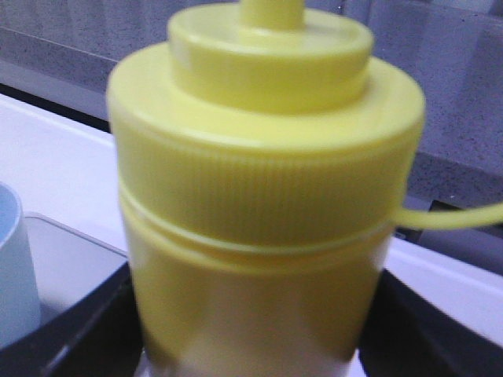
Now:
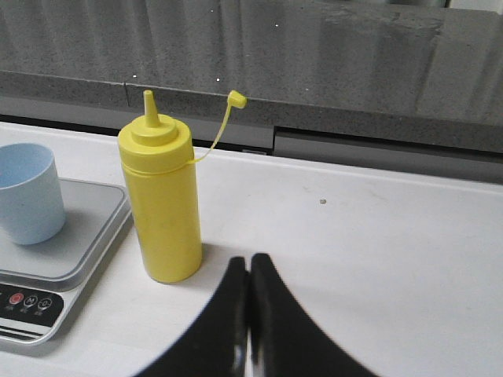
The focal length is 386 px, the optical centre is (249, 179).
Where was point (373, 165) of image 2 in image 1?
out of view
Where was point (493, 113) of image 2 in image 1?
out of view
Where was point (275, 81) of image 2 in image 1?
[449, 123]
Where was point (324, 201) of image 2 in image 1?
out of view
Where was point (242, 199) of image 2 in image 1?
hidden
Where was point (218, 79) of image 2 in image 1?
hidden
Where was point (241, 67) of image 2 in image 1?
hidden
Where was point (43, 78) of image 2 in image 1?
[97, 60]
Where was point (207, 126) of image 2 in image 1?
hidden
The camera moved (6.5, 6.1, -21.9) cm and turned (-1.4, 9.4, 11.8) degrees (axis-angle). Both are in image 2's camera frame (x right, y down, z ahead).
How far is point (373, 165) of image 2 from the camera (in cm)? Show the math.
Same point in image 1: out of view, so can't triangulate
Estimated depth ≈ 58.2 cm
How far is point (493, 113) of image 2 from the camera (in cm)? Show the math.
Same point in image 1: out of view, so can't triangulate
Estimated depth ≈ 51.9 cm
